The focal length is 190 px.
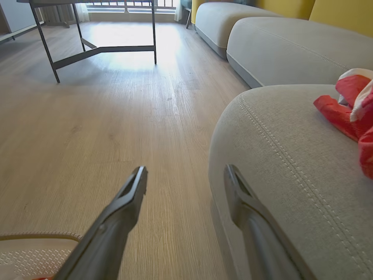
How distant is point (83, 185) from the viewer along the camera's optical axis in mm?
596

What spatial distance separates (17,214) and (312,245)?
68.0 centimetres

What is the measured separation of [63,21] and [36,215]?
10.447 feet

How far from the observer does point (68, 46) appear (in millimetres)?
1813

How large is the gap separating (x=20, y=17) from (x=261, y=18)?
78.01 inches

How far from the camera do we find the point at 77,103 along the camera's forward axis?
986mm

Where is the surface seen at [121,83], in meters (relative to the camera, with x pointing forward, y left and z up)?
(1.203, 0.411, 0.355)

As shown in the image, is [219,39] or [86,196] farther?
[219,39]

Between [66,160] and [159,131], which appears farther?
[159,131]

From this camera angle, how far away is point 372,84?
0.809 ft

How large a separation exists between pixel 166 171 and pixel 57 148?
1.435 feet

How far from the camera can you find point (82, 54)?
4.157ft

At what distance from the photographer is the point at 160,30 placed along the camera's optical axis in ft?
8.28

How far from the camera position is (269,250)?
0.203 feet

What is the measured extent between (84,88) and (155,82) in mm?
418

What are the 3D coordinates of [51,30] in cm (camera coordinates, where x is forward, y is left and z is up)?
(237.6, 172.4, 139.8)

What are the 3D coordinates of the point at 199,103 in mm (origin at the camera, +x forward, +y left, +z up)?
(1032, -66, 194)

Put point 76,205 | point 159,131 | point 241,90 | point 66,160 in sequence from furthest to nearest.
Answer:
1. point 241,90
2. point 159,131
3. point 66,160
4. point 76,205

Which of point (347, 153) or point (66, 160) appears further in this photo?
point (66, 160)

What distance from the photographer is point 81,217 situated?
1.690 ft

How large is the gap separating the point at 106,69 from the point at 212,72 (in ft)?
2.49

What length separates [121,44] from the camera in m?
1.87

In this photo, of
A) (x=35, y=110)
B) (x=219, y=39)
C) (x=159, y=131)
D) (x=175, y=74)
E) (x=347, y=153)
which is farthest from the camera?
(x=219, y=39)
